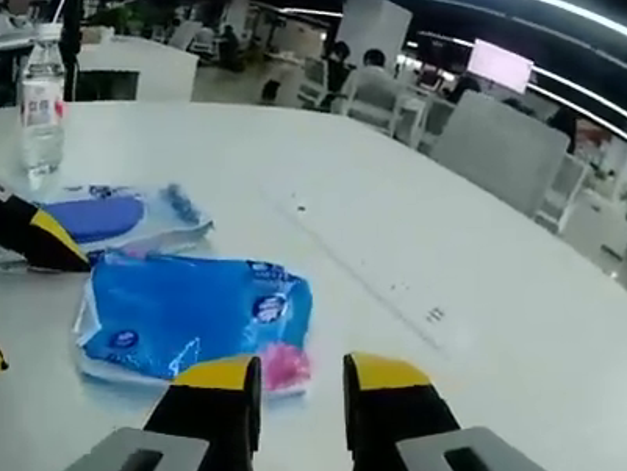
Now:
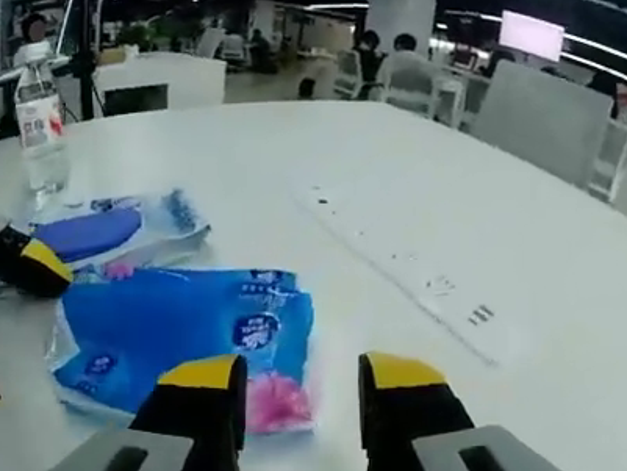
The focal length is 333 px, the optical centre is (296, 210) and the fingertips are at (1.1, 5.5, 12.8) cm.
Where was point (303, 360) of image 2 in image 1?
[304, 331]
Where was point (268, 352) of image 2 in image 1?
[278, 326]
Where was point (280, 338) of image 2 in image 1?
[287, 315]
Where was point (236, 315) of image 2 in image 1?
[254, 295]
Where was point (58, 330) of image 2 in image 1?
[85, 306]
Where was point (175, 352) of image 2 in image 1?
[194, 331]
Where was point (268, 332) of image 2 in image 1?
[278, 309]
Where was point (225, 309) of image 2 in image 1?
[243, 290]
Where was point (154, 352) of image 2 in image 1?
[178, 329]
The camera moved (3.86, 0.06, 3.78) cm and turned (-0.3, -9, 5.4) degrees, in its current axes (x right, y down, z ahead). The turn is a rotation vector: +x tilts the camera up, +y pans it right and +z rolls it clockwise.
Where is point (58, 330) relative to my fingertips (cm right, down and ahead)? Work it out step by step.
Match in image 1: (85, 306)
Lens distortion: too large to triangulate
Depth by eye ≈ 13.3 cm
Right of the camera ≈ -12.5 cm
Down from the camera ≈ 6.3 cm
Offset = (right, down, depth) - fingertips = (-12.5, 6.3, 13.3) - (1.1, 5.5, 12.8) = (-13.6, 0.8, 0.5) cm
Would the fingertips close on that exact spot? no
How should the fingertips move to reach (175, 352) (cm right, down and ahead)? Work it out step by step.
Match in image 1: (194, 331)
Lens distortion: too large to triangulate
Depth by eye ≈ 13.7 cm
Right of the camera ≈ -5.6 cm
Down from the camera ≈ 6.6 cm
Offset = (right, down, depth) - fingertips = (-5.6, 6.6, 13.7) - (1.1, 5.5, 12.8) = (-6.7, 1.1, 0.9) cm
Would the fingertips close on that exact spot? no
